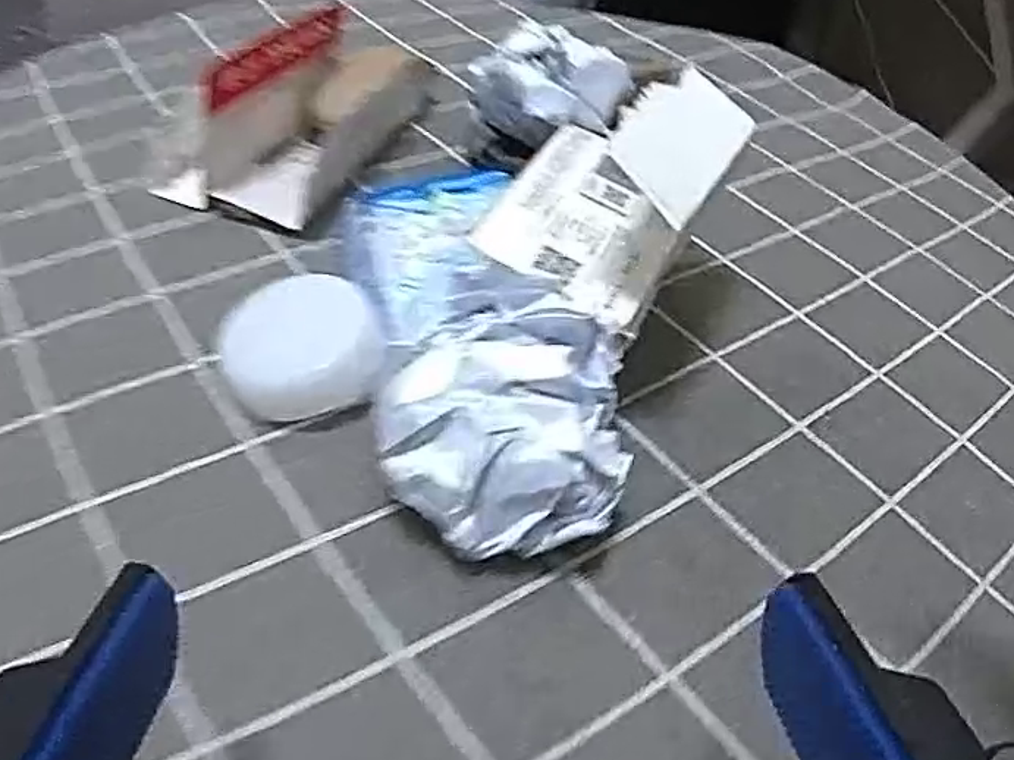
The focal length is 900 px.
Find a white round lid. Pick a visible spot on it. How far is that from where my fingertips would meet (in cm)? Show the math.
Where the fingertips would meet: pixel (461, 574), depth ≈ 13.1 cm
White round lid: pixel (303, 348), depth ≈ 20.5 cm
Ahead = object depth - fingertip depth = 20.5 - 13.1 = 7.4 cm
Right of the fingertips ≈ -3.7 cm
Down from the fingertips ≈ -3.3 cm
Total distance = sqrt(ahead^2 + right^2 + down^2) = sqrt(7.4^2 + (-3.7)^2 + (-3.3)^2) = 8.9 cm
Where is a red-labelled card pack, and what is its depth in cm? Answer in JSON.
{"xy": [273, 74], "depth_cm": 27.7}
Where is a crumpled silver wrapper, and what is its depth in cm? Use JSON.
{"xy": [501, 448], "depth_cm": 16.9}
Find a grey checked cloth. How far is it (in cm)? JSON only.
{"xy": [119, 308], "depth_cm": 23.3}
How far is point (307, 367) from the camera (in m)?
0.202
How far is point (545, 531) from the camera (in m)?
0.176
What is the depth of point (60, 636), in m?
0.155
